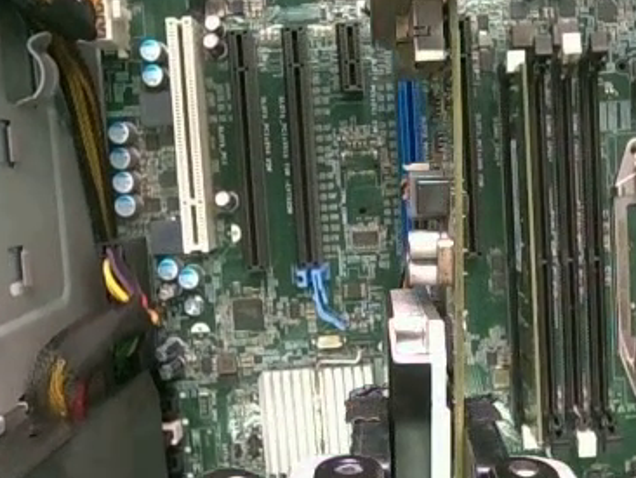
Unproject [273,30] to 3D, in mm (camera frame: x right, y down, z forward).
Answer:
(-17, -79, 260)

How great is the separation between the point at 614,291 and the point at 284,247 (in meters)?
0.130

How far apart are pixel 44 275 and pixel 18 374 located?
36mm

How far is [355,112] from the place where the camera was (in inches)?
10.27

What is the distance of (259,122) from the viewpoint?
0.263m

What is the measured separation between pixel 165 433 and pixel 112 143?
11.5cm

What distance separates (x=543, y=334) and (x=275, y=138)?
0.420ft

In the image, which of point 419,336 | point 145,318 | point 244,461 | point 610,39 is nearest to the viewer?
point 419,336

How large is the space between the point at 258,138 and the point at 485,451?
170 mm

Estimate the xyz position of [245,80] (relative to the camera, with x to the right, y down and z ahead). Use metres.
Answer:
(-0.026, -0.059, 0.257)

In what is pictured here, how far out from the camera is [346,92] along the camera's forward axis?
259 mm

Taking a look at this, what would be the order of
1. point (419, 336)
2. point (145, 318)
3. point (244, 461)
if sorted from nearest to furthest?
point (419, 336)
point (145, 318)
point (244, 461)

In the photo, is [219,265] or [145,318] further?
[219,265]

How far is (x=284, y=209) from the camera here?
10.52 inches

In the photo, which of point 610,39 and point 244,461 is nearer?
point 610,39

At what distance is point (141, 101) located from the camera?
10.33 inches

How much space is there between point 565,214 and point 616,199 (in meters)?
0.021

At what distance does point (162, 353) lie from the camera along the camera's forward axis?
10.47 inches

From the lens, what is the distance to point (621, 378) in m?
0.263

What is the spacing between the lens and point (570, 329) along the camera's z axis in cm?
26.0

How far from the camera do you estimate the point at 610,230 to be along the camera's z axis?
257 mm

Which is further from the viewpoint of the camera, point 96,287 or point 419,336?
point 96,287

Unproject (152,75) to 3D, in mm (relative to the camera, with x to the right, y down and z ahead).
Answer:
(-61, -61, 258)
